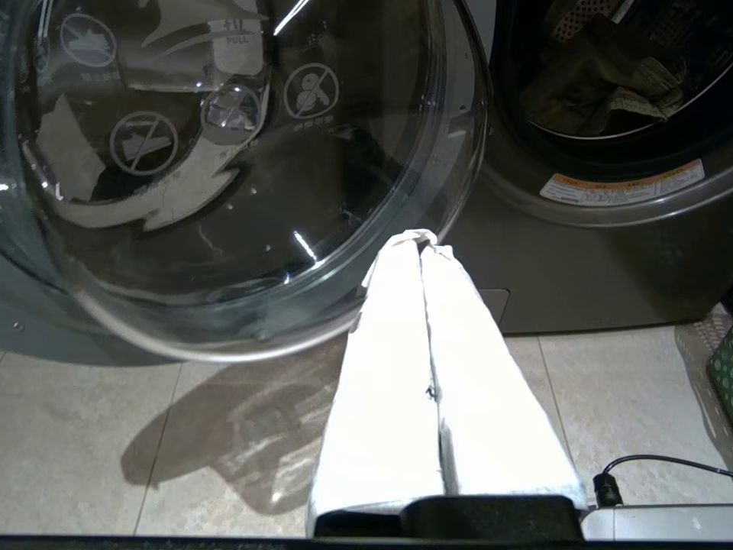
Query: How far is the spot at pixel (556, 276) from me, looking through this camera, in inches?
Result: 32.4
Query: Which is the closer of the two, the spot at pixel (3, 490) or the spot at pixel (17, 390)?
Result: spot at pixel (3, 490)
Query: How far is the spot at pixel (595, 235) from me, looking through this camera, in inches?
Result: 29.9
